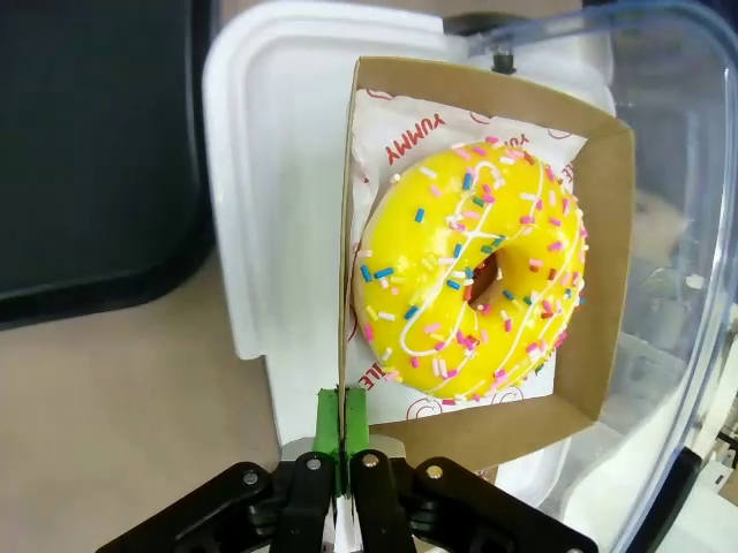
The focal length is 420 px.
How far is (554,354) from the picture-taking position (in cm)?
17.8

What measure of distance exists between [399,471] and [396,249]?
0.058 m

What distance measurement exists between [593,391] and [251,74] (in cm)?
21.7

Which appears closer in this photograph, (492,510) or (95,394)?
(492,510)

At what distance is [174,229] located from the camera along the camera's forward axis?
0.198 meters

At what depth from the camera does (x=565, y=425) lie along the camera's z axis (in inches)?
6.50

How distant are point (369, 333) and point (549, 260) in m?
0.060

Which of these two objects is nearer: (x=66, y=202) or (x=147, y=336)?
(x=66, y=202)

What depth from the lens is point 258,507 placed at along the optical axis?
88mm

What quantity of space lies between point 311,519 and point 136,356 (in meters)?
0.179

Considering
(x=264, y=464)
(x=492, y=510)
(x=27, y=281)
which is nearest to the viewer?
(x=492, y=510)

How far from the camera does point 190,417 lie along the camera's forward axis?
0.232 metres

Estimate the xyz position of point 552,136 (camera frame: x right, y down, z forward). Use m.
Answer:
(0.072, -0.058, 0.145)

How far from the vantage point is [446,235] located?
10.6cm

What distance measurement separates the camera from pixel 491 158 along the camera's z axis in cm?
11.0

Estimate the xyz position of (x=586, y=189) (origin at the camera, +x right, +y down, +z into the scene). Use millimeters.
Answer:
(91, -40, 156)

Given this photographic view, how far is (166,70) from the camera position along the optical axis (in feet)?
0.565

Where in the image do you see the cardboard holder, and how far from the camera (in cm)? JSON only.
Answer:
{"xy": [605, 254], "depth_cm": 15.4}
